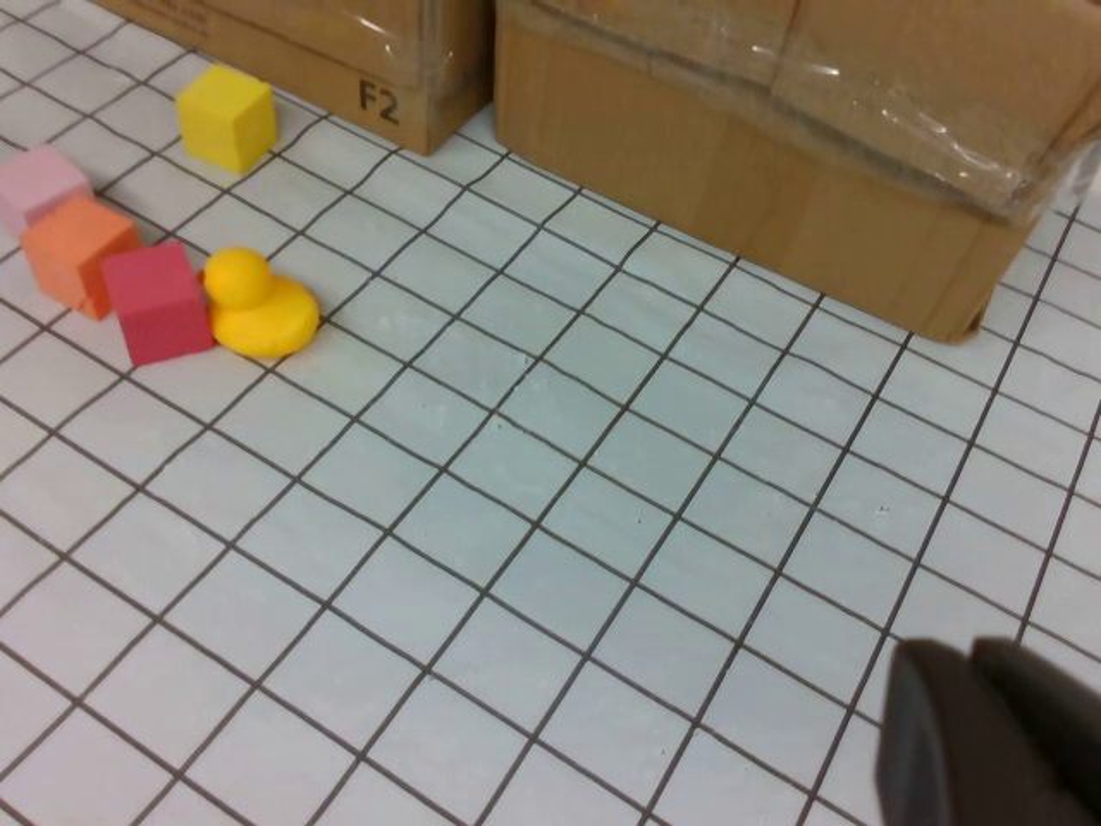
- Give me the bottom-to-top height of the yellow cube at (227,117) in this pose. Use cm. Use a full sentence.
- The yellow cube at (227,117) stands 3.1 cm high.
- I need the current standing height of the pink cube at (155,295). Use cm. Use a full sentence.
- The pink cube at (155,295) rises 3.2 cm from the floor.
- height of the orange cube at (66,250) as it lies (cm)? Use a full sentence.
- The orange cube at (66,250) rises 3.4 cm from the floor.
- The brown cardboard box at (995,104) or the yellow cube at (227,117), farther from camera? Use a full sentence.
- Of the brown cardboard box at (995,104) and the yellow cube at (227,117), the more remote from the camera is the yellow cube.
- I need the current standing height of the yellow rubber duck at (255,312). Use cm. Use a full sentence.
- As it sits, the yellow rubber duck at (255,312) is 3.7 cm tall.
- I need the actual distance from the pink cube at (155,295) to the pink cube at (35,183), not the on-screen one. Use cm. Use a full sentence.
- The straight-line distance between the pink cube at (155,295) and the pink cube at (35,183) is 8.9 cm.
